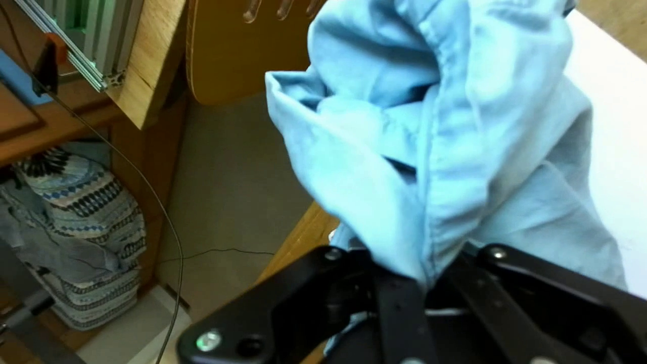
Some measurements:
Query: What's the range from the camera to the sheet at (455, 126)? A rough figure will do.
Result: Its depth is about 4 inches.
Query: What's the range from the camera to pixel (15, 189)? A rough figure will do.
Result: Its depth is about 51 inches.
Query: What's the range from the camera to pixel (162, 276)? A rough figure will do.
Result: Its depth is about 100 inches.
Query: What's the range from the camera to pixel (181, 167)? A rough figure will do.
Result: Its depth is about 69 inches.
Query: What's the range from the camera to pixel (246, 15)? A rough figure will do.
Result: Its depth is about 14 inches.
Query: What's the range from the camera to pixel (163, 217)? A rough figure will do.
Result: Its depth is about 80 inches.
